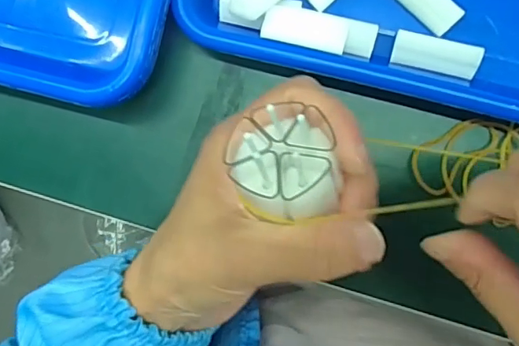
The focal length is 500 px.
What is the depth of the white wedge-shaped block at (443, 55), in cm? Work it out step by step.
Edge pixels: (393, 46), (480, 65)
True size ≈ 4.9 cm
Apparent size = √((480 - 393)² + (65 - 46)²) = 89 px
Depth = focal length × true size / apparent size = 500 × 4.9 / 89 = 27.5 cm
